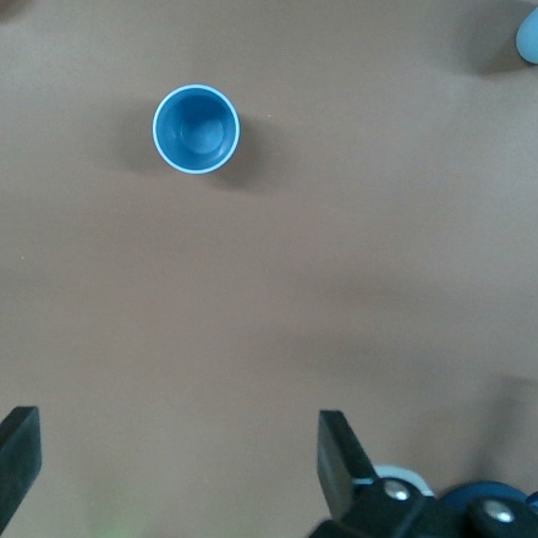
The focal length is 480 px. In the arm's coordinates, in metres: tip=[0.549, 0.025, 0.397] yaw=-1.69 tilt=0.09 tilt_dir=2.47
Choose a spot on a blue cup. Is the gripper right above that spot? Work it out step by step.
Blue cup: at (196, 127)
Spot straight below the gripper: (217, 234)
Gap right in the picture ≈ -0.023 m
Gap up in the picture ≈ 0.122 m
Picture right, in the arm's axes = (cos(yaw), sin(yaw)) = (cos(-1.69), sin(-1.69)) = (-0.119, -0.993)
Picture up, in the arm's axes = (-sin(yaw), cos(yaw)) = (0.993, -0.119)
Move = gap right × picture right + gap up × picture up = -0.023 × (-0.119, -0.993) + 0.122 × (0.993, -0.119) = (0.124, 0.008) m
Target = tip + move = (0.549, 0.025) + (0.124, 0.008) = (0.673, 0.033) m
Length of the move = √(0.124² + 0.008²) = 0.124 m
Lined up (within 0.02 m)? 0.124 ≥ 0.02, so no
